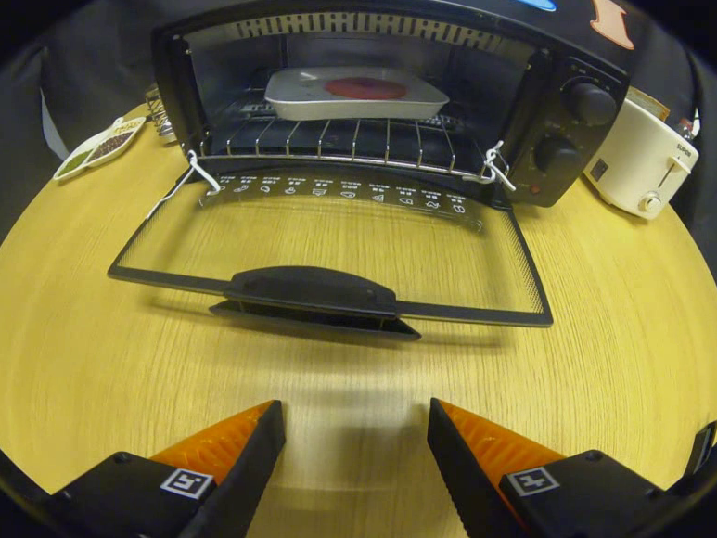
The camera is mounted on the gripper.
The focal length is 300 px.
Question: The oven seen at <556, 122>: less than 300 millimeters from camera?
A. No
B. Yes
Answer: B. Yes

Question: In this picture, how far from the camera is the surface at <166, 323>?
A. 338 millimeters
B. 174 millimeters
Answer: B. 174 millimeters

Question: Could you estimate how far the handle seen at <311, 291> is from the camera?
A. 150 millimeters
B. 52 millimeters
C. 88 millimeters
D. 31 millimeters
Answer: A. 150 millimeters

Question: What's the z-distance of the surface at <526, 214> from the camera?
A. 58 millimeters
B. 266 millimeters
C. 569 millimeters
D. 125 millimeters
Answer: B. 266 millimeters

